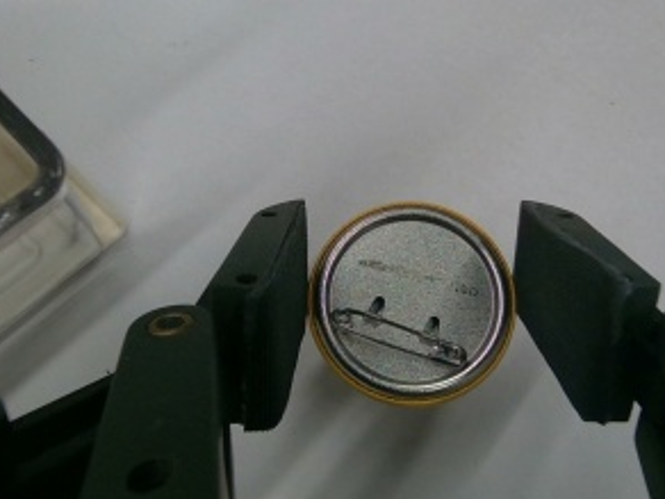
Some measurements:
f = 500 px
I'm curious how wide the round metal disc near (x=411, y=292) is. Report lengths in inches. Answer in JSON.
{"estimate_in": 1.6}
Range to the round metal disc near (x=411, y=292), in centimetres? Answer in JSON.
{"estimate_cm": 10.4}
